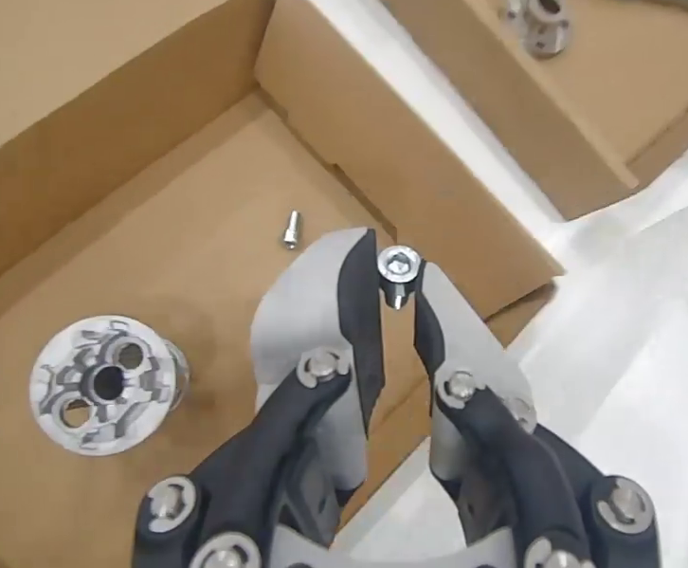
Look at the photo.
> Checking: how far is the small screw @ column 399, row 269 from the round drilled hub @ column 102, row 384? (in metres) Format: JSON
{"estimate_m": 0.15}
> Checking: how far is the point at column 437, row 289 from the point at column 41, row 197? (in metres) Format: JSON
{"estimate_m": 0.23}
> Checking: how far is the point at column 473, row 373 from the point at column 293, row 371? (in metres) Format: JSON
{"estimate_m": 0.04}
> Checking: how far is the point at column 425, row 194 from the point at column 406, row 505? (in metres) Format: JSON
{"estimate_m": 0.18}
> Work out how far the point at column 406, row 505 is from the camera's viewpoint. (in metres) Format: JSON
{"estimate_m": 0.27}
